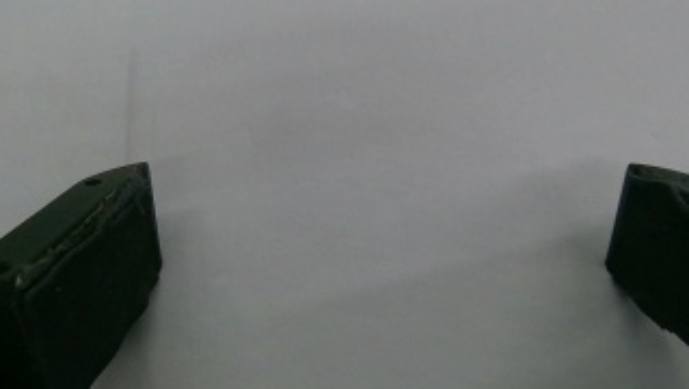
i need the depth for the point at x=402, y=20
Answer in inches. 5.4 inches
What is the depth value of the point at x=115, y=221 in inches? 3.1 inches
Can you tell how far the point at x=279, y=31 is from the camera in inches? 5.3 inches
